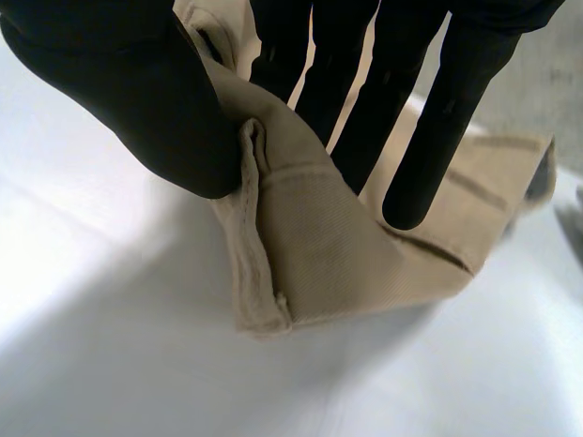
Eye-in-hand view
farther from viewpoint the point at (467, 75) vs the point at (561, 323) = point at (561, 323)
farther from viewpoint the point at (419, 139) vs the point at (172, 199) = point at (172, 199)
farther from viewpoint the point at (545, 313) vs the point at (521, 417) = point at (545, 313)
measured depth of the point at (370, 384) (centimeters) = 15.4
